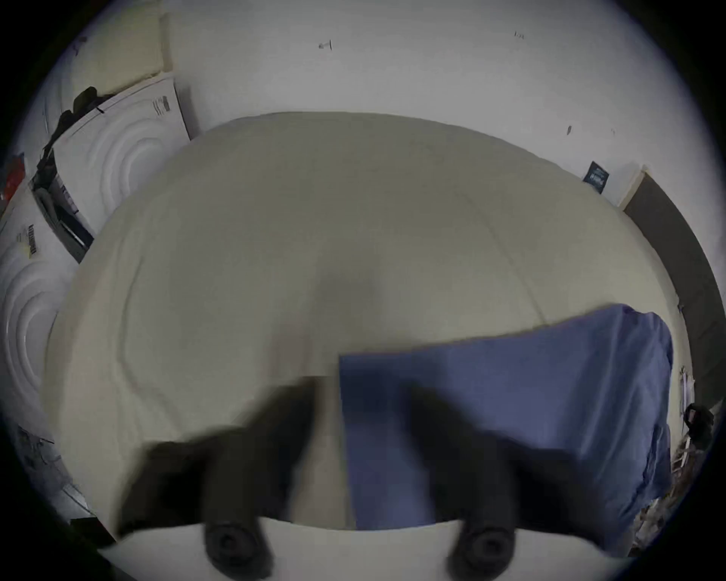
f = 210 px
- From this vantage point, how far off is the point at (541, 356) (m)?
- Around 0.146m.
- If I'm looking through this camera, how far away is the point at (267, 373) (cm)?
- Looks like 13.0cm.
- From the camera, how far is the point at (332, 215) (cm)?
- Close to 21.7cm.
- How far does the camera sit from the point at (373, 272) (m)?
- Estimated at 0.177m.
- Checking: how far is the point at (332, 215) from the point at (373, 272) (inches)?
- Close to 3.4in.
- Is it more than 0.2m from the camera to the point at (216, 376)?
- No.
